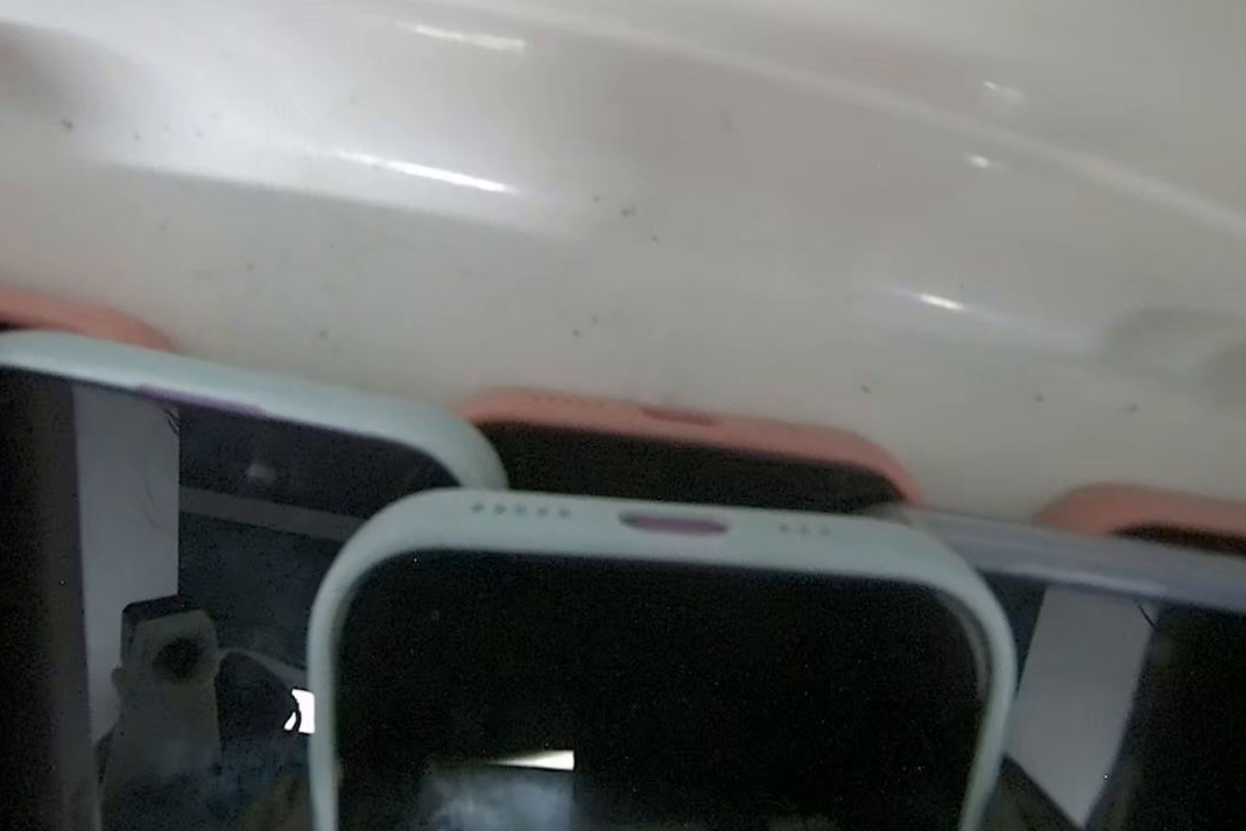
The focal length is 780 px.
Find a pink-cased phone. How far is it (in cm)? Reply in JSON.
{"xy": [506, 406], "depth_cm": 11.2}
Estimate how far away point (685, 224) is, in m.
0.115
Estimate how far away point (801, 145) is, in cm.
11.3
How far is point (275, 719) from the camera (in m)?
0.101
